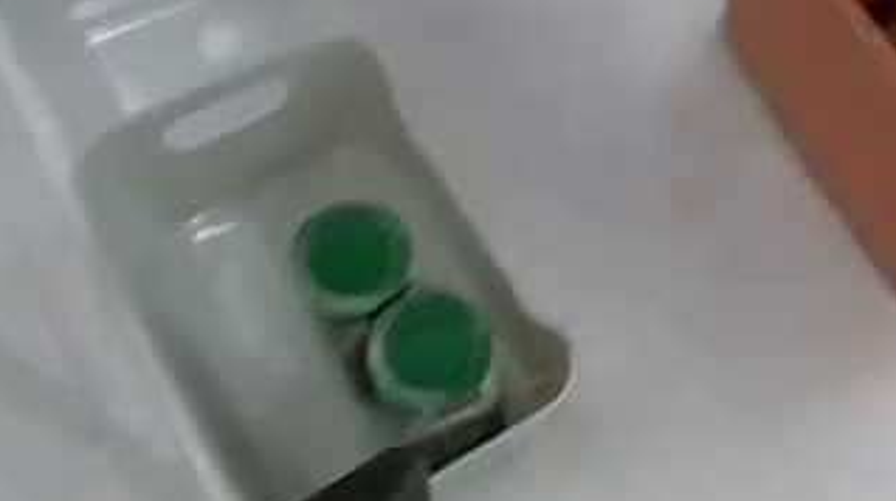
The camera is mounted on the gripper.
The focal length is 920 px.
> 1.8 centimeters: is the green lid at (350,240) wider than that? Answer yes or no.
yes
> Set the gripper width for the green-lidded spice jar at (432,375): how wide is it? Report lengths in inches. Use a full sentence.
A gripper closing on the green-lidded spice jar at (432,375) needs an opening of about 1.7 inches.
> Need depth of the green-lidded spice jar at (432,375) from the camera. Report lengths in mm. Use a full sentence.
In this image, the depth of the green-lidded spice jar at (432,375) is roughly 326 millimeters.
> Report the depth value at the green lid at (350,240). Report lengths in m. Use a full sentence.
The green lid at (350,240) lies at roughly 0.345 meters from the camera.
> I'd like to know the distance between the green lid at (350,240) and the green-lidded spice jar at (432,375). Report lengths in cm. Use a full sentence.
Measured point to point, the green lid at (350,240) and the green-lidded spice jar at (432,375) are 6.4 centimeters apart.
